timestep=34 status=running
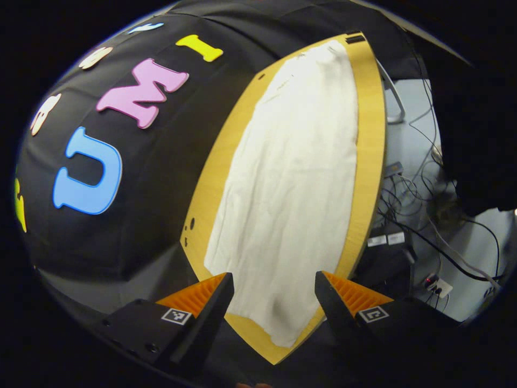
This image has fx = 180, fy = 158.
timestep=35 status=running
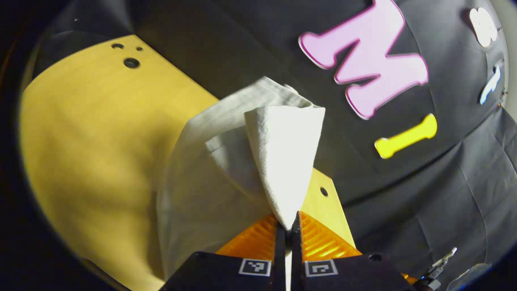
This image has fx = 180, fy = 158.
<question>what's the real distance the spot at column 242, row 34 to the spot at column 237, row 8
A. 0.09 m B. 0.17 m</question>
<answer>A</answer>
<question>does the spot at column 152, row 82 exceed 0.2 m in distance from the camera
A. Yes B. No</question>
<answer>A</answer>
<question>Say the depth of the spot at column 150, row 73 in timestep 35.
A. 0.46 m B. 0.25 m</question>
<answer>A</answer>
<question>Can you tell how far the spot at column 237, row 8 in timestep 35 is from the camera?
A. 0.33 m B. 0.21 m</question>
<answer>A</answer>
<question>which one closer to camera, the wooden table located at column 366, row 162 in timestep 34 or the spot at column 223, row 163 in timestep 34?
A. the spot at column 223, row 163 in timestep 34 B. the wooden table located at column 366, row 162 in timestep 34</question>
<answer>B</answer>
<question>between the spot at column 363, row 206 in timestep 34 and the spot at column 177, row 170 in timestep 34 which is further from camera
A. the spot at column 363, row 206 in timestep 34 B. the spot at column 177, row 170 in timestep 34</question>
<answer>B</answer>
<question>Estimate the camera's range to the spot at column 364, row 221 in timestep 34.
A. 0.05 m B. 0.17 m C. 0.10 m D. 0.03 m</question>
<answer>B</answer>
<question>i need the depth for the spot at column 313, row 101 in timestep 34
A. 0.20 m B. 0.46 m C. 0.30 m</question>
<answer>C</answer>
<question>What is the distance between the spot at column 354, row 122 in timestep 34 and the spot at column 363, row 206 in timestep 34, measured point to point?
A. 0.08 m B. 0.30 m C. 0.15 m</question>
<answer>C</answer>
